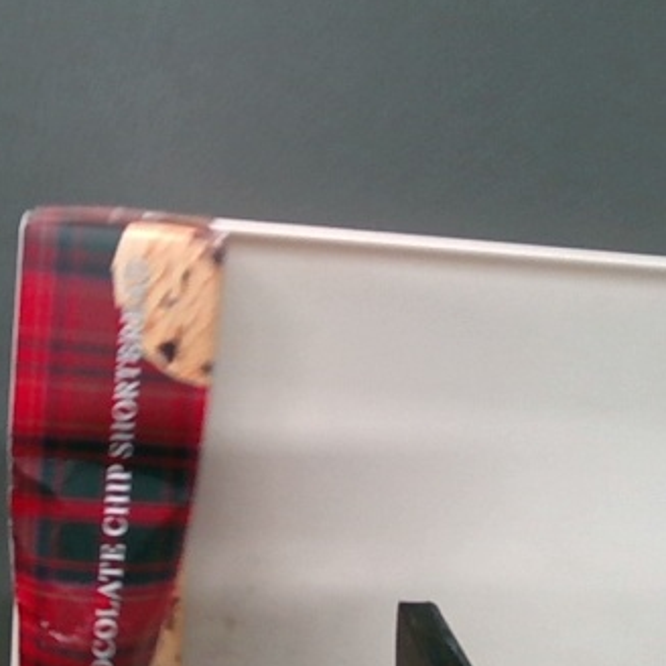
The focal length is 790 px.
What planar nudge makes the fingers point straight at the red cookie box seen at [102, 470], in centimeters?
1.1 cm to the left; 3.1 cm up
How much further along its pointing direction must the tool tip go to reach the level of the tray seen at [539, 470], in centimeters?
Approx. 9.4 cm
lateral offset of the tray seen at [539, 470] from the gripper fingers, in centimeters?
11.7 cm to the right
